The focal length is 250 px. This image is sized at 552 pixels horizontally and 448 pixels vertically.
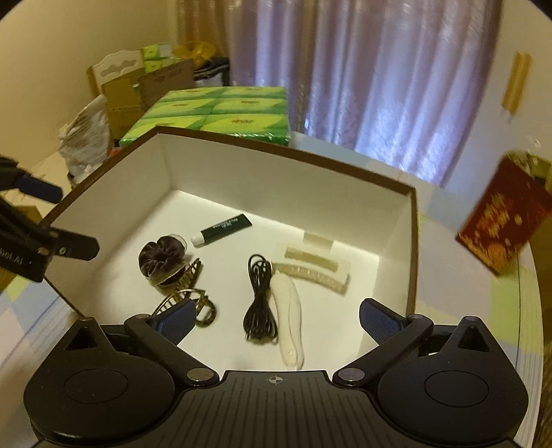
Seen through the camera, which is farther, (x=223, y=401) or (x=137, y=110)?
(x=137, y=110)

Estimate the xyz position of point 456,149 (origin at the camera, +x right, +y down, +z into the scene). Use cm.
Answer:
(90.7, -45.1, 100.8)

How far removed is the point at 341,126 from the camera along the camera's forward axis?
1286 millimetres

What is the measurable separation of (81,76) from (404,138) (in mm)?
1875

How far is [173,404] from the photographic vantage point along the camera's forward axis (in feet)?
0.15

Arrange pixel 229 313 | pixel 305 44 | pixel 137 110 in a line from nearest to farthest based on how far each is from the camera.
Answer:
pixel 229 313 → pixel 137 110 → pixel 305 44

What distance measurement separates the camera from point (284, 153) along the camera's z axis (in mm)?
272

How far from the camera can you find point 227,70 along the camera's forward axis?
1264 mm

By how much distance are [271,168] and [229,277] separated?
0.445ft

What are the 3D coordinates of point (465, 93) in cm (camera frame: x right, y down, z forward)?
(87.5, -67.0, 80.0)

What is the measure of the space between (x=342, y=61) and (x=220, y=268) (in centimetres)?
123.0

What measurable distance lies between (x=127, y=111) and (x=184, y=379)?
1.17 metres

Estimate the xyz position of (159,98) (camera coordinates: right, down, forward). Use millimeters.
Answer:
(-506, -610, 920)

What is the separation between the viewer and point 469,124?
87.5 cm

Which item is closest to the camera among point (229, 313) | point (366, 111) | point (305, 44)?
point (229, 313)

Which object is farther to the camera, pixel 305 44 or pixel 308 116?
pixel 308 116

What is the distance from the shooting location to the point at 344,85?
43.77 inches

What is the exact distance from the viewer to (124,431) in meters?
0.03

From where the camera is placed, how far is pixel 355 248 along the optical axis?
326 millimetres

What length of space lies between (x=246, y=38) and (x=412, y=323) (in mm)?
1582

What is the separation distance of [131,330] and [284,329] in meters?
0.19

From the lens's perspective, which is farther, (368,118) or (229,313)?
(368,118)

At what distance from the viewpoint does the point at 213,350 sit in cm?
23.5
